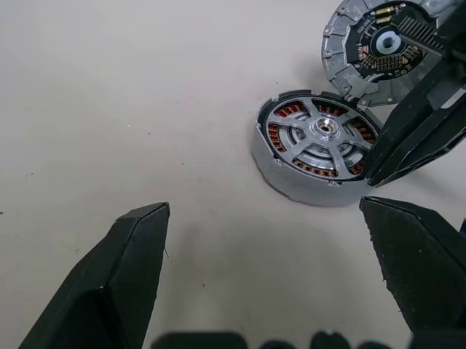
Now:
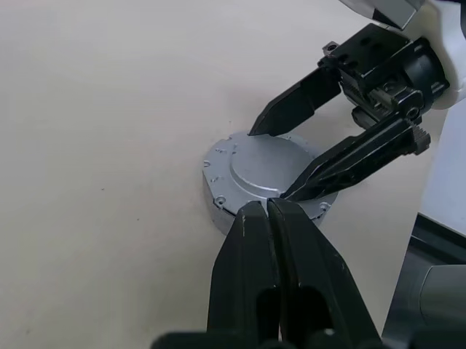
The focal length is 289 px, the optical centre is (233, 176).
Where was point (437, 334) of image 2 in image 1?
on the gripper
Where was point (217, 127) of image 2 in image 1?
[258, 95]
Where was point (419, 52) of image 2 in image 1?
out of view
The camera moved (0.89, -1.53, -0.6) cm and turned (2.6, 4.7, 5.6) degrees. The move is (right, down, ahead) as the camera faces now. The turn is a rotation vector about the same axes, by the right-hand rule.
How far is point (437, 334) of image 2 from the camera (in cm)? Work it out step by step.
In image 1: it moves with the camera, so can't triangulate
Estimated depth ≈ 5.3 cm
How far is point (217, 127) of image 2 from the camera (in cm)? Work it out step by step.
In image 1: (258, 95)
Lens distortion: small
With the camera's turn undone = (258, 95) rotated by (-2.6, -4.7, -5.6) degrees = (227, 108)
Disparity in y = 108 - 127 = -19 px
Pixels from centre = 108 - 176 = -68 px
Depth = (focal length × move down - pixels from centre × move ahead) / disparity = (289 × (-1.53) - (-68) × (-0.6)) / (-19) = (-442.17 - 40.8) / (-19) = -482.97 / (-19) = 25.4 cm
